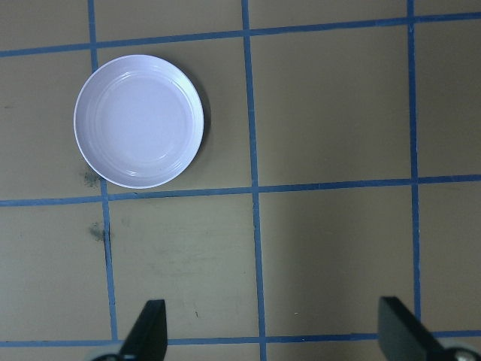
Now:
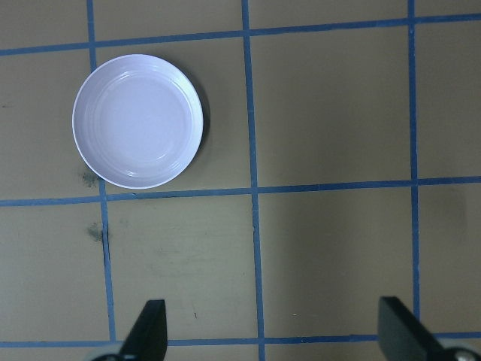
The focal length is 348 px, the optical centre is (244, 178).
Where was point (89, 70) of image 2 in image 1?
[90, 70]
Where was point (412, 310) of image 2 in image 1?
[412, 309]
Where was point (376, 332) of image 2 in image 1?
[376, 331]
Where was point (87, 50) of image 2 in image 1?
[88, 50]
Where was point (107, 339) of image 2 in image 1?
[109, 338]
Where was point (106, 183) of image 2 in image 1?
[107, 183]
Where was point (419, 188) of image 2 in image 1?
[419, 186]
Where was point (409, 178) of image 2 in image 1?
[409, 177]
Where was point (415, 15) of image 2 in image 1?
[415, 14]
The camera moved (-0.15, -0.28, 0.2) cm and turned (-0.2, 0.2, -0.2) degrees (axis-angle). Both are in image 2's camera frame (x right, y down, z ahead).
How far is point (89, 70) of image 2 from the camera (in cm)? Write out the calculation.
In image 1: (90, 70)
Lens distortion: small
Corrected for the turn = (90, 70) rotated by (0.2, -0.2, 0.2) degrees = (89, 68)
Shift in y = 68 - 70 = -2 px, too small to triangulate
Depth ≈ 54.3 cm
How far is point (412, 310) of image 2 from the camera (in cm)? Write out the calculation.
In image 1: (412, 309)
Lens distortion: small
Corrected for the turn = (412, 309) rotated by (0.2, -0.2, 0.2) degrees = (410, 308)
Shift in x = 410 - 412 = -2 px, too small to triangulate
Depth ≈ 53.2 cm
